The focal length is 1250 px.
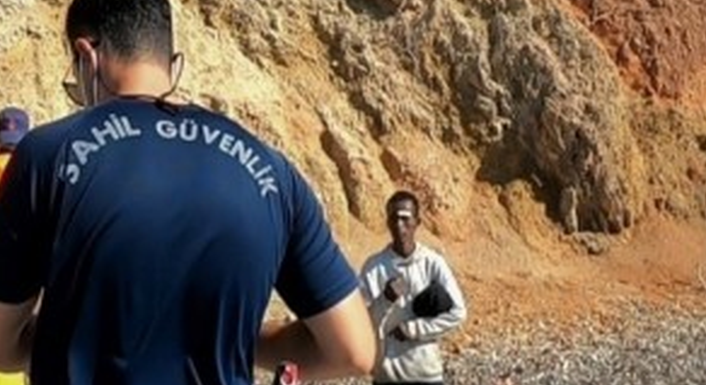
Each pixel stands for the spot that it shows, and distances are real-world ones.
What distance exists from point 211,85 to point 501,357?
3.37 meters

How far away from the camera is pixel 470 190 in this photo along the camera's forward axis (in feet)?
36.4

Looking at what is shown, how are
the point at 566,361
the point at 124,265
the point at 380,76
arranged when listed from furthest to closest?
the point at 380,76
the point at 566,361
the point at 124,265

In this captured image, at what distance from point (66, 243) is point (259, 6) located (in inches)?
353

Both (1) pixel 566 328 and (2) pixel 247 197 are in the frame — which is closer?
(2) pixel 247 197

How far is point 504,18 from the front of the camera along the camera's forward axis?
11128 mm

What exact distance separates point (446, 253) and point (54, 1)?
12.8ft

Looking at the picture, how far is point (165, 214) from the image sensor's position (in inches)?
86.3

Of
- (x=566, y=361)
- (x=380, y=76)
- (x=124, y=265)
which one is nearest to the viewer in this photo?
(x=124, y=265)

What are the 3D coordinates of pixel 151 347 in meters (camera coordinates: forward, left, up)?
(2.24, 0.37, -0.28)

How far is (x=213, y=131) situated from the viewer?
7.52 feet

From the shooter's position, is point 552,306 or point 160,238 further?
point 552,306

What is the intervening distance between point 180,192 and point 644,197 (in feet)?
30.9

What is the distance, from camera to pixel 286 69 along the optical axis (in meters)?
11.0

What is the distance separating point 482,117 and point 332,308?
8.75 meters

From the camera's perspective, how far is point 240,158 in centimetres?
229

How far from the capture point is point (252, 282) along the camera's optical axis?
228cm

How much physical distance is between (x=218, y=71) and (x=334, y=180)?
1.35 meters

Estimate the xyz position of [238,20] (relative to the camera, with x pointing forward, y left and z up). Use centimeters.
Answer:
(1094, 100, 149)

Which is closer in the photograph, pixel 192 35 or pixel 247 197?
pixel 247 197

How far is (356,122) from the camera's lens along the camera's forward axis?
11.0 metres

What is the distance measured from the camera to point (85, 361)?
2.25 m

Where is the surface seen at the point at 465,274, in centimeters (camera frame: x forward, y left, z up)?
(1046, -92, -68)
